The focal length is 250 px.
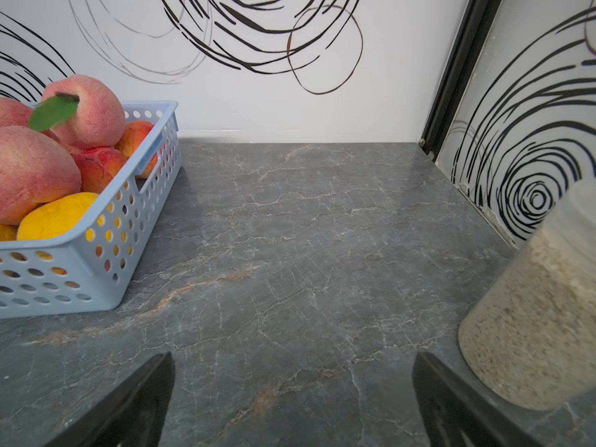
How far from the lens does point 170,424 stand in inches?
6.00

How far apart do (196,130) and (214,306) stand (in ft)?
1.189

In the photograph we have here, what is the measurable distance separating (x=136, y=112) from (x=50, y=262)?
0.240m

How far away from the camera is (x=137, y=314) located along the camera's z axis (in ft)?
0.664

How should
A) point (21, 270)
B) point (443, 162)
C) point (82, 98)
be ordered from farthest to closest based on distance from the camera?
point (443, 162) → point (82, 98) → point (21, 270)

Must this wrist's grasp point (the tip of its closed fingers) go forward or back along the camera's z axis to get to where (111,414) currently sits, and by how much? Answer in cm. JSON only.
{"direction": "back", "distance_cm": 3.2}

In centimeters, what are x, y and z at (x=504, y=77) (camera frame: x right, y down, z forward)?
(28.2, -18.6, 34.5)

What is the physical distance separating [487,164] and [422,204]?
0.476 feet

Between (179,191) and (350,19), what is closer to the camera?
(179,191)

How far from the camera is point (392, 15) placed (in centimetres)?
38.9

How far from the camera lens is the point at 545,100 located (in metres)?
0.294

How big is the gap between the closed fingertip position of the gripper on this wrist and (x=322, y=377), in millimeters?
95

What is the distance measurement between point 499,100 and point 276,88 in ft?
1.102

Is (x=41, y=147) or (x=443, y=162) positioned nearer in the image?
(x=41, y=147)

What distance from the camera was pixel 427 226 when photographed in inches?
11.47

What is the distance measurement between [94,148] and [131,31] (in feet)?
0.762

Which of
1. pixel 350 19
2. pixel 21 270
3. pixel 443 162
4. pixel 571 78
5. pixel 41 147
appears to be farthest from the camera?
pixel 443 162

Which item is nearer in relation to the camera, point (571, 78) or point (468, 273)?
point (468, 273)

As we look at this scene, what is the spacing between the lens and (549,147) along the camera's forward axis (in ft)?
0.949

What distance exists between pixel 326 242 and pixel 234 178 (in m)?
0.165

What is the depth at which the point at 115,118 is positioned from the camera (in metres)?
0.260

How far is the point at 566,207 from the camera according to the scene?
0.412 ft

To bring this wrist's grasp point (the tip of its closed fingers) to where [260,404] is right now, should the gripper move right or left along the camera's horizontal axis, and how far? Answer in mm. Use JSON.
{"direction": "left", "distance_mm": 23}

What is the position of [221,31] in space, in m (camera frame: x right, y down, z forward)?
(-0.120, -0.281, 0.388)

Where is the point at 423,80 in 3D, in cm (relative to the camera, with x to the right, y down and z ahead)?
(21.9, -23.3, 44.0)

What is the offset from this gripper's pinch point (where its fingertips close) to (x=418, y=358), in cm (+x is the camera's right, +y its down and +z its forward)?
(4.7, -0.2, 0.0)

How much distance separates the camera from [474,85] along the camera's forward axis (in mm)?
398
